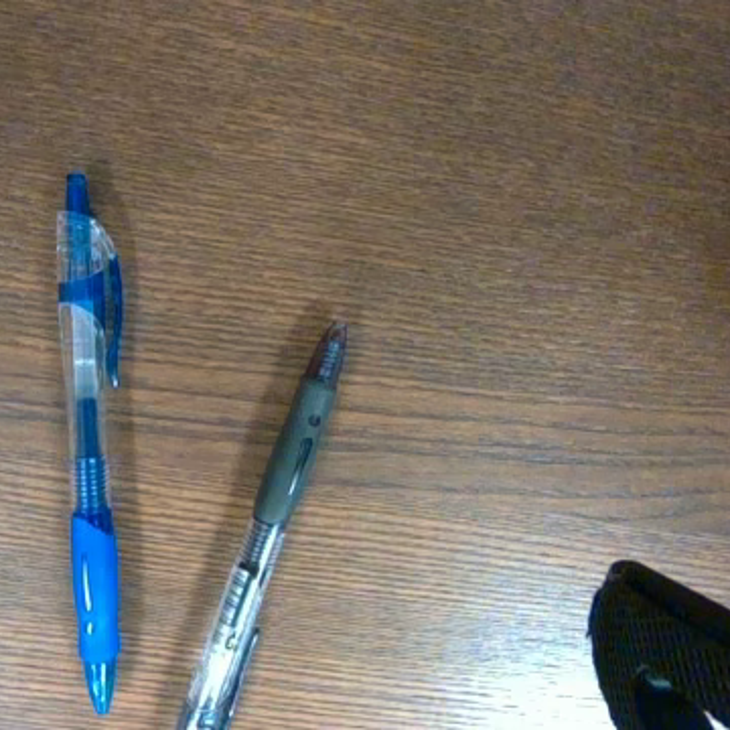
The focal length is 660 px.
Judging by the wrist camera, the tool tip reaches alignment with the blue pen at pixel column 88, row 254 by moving up.
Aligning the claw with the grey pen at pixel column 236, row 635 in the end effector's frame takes 13 mm left and 72 mm down.
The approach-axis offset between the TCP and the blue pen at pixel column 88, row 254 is 92 mm.
